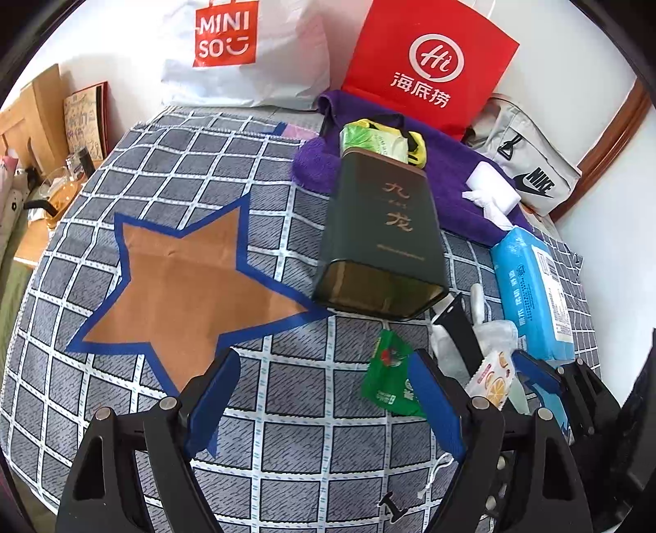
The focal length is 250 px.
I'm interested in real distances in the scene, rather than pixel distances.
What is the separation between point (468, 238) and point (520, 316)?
4.32 inches

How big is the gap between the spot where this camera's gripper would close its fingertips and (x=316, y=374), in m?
0.04

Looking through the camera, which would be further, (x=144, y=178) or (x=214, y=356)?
(x=144, y=178)

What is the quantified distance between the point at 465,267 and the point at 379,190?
14.6 centimetres

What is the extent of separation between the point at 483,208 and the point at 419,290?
262 mm

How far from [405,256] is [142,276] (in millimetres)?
182

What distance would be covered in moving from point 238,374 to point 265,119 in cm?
30.5

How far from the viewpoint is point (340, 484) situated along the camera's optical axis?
12.6cm

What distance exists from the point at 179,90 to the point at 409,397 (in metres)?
0.46

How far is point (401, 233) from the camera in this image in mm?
148

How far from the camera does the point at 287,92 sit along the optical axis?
0.854 ft

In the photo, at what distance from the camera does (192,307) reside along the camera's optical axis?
0.504 ft

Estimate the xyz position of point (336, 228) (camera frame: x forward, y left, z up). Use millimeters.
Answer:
(144, -7, 33)

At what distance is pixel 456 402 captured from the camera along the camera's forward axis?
7.0 centimetres

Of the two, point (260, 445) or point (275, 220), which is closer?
point (260, 445)

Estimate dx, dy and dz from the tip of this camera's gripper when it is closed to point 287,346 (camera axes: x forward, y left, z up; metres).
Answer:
(0.031, 0.024, -0.006)

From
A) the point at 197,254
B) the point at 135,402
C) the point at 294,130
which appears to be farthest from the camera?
the point at 294,130

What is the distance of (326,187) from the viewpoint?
225 mm

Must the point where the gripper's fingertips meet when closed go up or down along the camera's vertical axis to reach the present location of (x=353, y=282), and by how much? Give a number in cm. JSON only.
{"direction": "up", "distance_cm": 3.6}

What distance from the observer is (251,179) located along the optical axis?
0.22 meters

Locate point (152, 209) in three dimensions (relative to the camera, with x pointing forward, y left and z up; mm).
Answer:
(176, 149, 66)

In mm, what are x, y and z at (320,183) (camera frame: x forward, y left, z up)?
(222, 4, 94)

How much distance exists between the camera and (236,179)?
216 mm

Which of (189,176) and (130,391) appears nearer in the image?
(130,391)

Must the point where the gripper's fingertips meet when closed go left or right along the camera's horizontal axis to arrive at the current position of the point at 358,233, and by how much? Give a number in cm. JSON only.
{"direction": "right", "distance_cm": 2.0}

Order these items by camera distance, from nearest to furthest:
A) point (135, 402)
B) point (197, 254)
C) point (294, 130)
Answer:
point (135, 402) < point (197, 254) < point (294, 130)

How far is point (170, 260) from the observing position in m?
0.16
